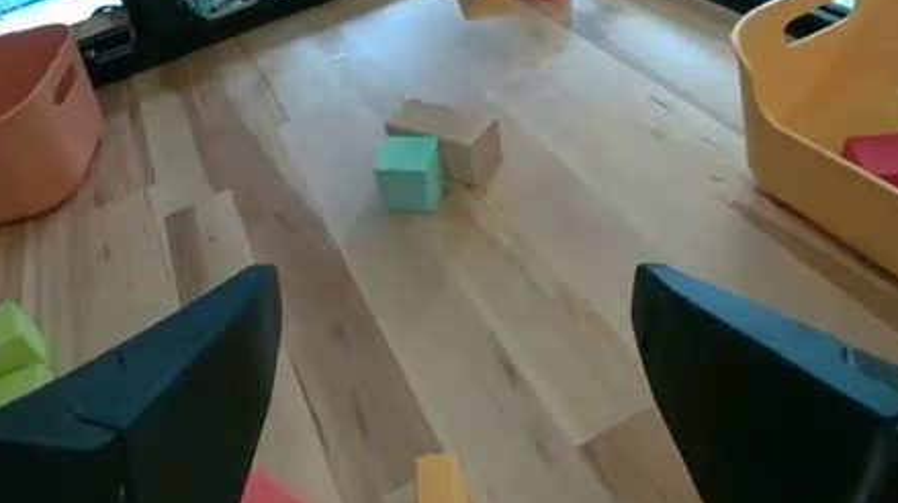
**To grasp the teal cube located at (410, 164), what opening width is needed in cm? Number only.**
3.6

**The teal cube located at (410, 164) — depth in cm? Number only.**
35.2

